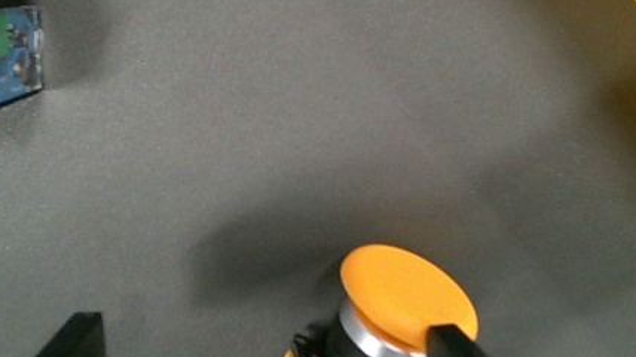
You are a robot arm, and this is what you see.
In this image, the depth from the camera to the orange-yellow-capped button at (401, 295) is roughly 155 millimeters.
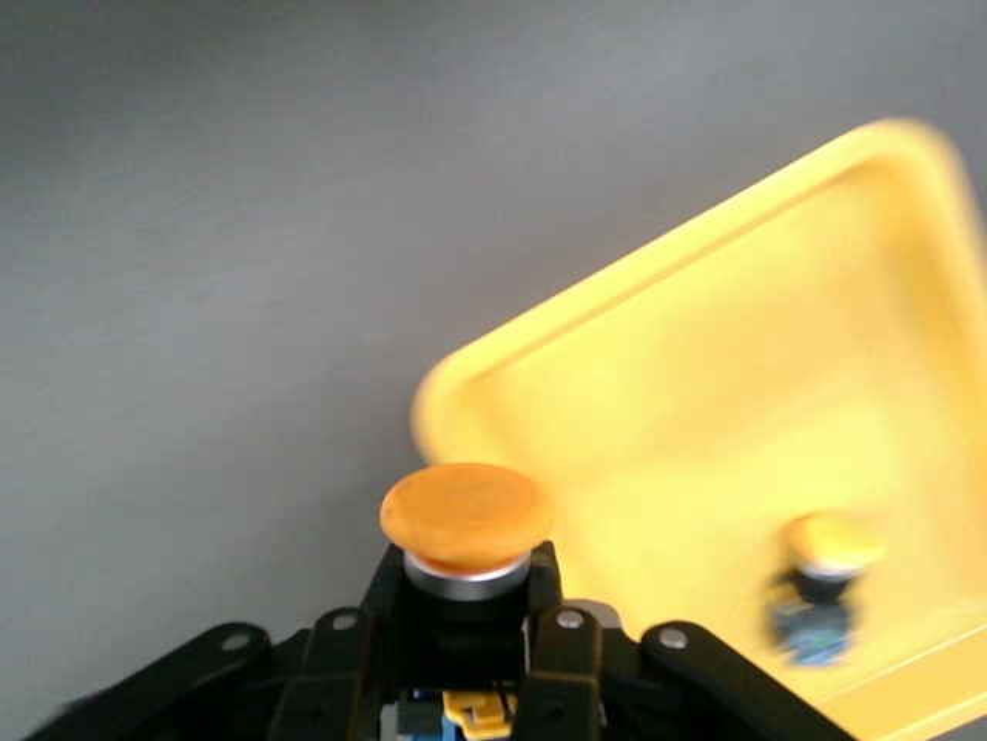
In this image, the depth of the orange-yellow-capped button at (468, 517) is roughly 136 millimeters.
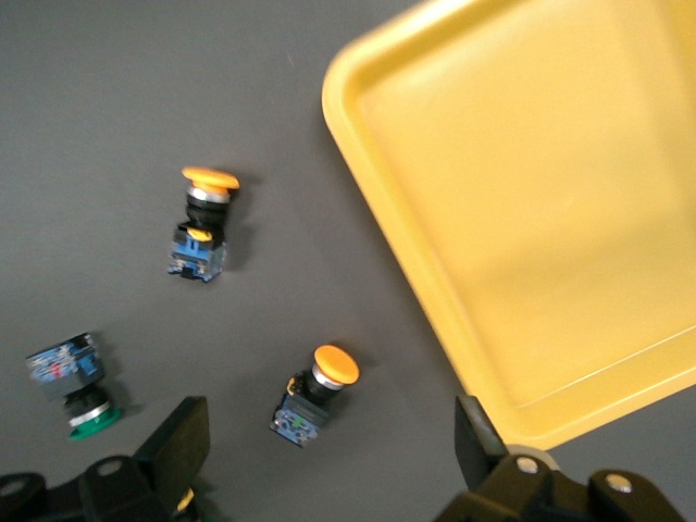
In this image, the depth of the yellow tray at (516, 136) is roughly 308 millimeters.
